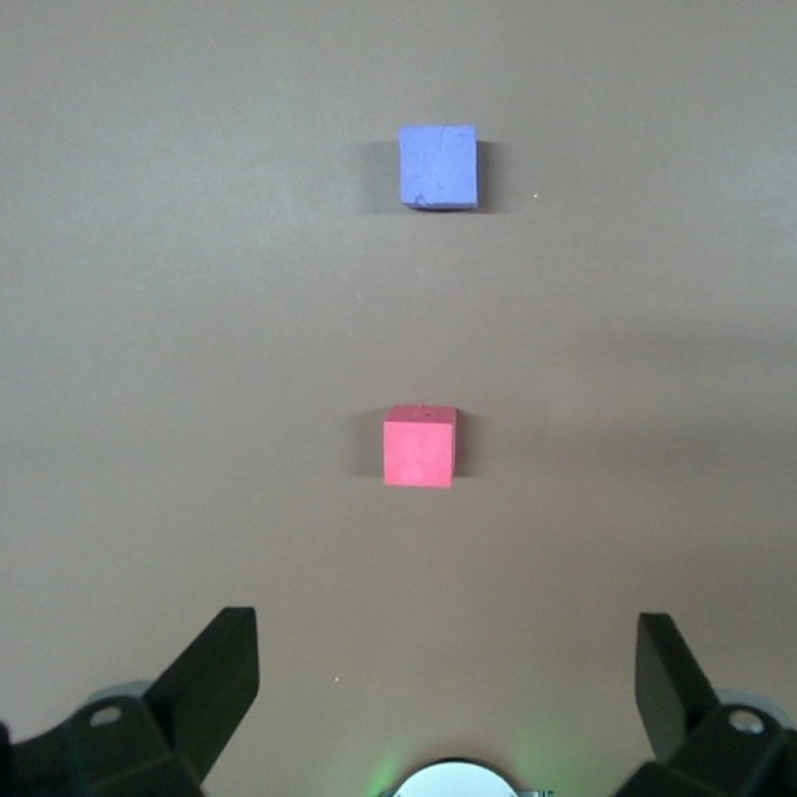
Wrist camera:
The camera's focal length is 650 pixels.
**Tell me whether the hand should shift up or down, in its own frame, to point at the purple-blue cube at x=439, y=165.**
up

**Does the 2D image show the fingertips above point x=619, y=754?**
Yes.

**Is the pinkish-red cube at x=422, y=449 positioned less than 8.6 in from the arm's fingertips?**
No.

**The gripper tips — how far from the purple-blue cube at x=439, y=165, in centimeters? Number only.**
43.1

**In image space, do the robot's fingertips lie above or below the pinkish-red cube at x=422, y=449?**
Below.

